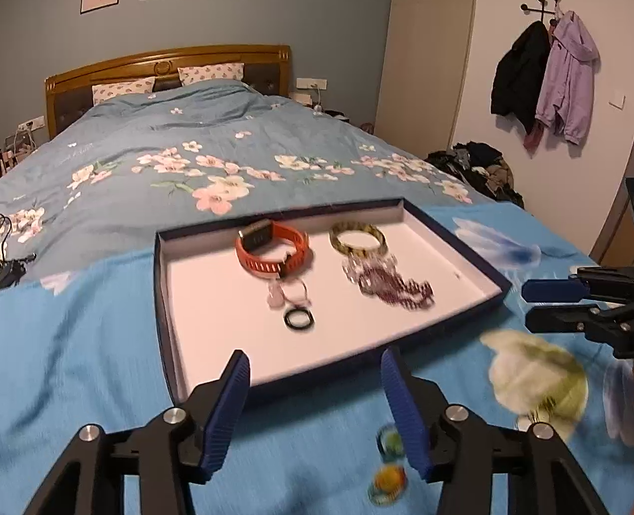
Of the two, the point at column 487, row 345 and the point at column 215, row 476, which is closest to the camera? point at column 215, row 476
What is the true 3D distance from the point at column 568, row 253 to the point at column 487, row 345? [centimeters] Number only. 33.6
Could you estimate how far the point at column 532, row 228 is from the camera? [centimeters] Number only. 45.3
What margin of depth does the point at column 154, row 208 have over the point at column 98, row 412? [centimeters] Number only. 31.3
What's the range from the camera to the point at column 320, row 332? [centimeters] Number only. 22.9
